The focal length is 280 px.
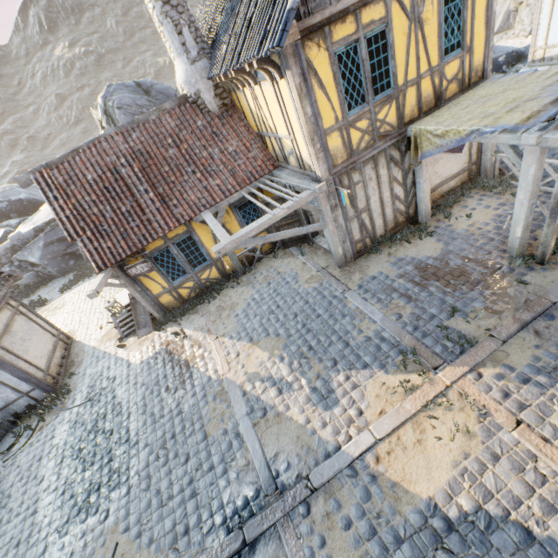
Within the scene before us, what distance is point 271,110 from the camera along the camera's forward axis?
753 centimetres

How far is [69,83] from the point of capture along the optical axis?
6194 cm

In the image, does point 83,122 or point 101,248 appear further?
point 83,122

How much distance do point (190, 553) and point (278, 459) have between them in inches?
84.1

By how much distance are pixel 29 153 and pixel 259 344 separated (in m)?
63.6

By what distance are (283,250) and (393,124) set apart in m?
5.48

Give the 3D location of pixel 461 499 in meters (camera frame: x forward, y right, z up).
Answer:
(4.24, 2.78, -3.35)

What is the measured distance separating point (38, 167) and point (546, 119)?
42.1ft

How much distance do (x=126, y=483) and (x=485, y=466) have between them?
7.26m

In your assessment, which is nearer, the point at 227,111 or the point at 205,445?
the point at 205,445

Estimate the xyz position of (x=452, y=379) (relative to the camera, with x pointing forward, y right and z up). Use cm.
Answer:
(541, 338, -195)

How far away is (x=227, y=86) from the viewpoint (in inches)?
350

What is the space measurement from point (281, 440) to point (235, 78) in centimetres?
938

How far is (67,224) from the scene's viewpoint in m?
8.48

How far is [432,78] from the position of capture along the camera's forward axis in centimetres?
715

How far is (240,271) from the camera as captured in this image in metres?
10.6

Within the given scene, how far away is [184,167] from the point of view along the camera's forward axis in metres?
9.22

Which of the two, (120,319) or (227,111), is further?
(120,319)

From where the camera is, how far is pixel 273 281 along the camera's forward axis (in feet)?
32.2

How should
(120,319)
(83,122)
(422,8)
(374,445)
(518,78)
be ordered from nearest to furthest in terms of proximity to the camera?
(374,445), (422,8), (518,78), (120,319), (83,122)

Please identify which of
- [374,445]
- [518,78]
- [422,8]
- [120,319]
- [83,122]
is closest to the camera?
[374,445]

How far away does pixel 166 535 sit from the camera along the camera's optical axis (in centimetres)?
536

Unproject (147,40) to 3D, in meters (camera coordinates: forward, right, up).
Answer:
(70.69, -33.25, 60.42)
